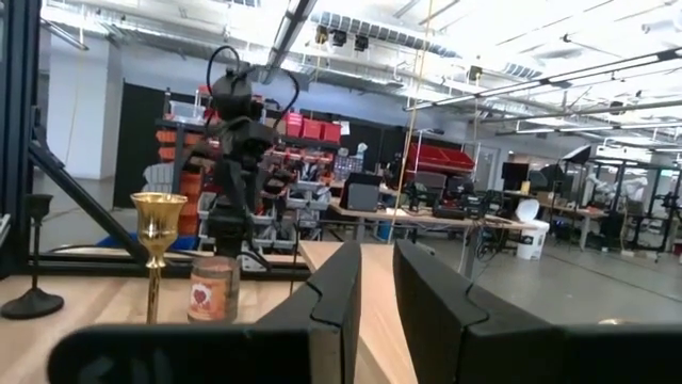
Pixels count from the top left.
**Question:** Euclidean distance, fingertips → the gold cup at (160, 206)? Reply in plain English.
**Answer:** The gold cup at (160, 206) is 6.4 inches away.

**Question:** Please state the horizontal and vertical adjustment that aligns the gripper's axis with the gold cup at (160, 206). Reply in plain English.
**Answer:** Move 4.9 inches left and 1.0 inches down.

